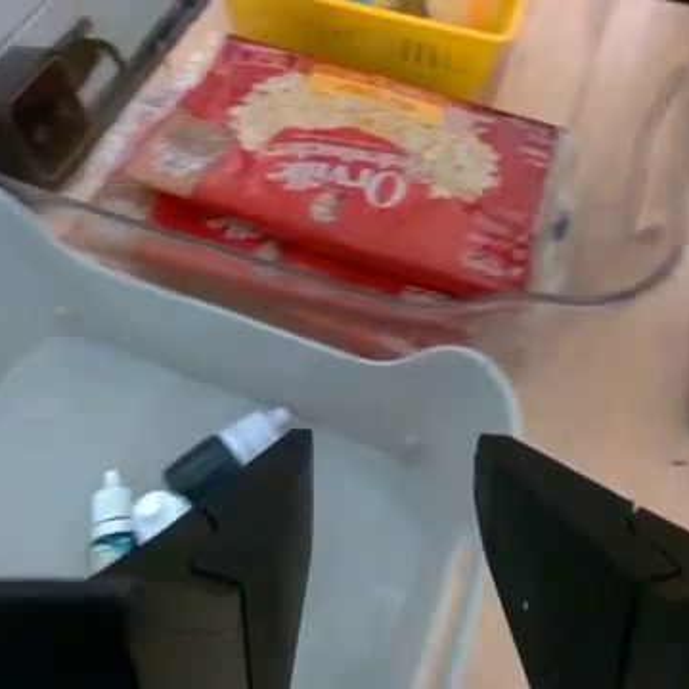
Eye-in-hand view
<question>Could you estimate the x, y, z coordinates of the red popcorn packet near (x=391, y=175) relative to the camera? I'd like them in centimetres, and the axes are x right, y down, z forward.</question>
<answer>[2.3, -6.7, 24.2]</answer>
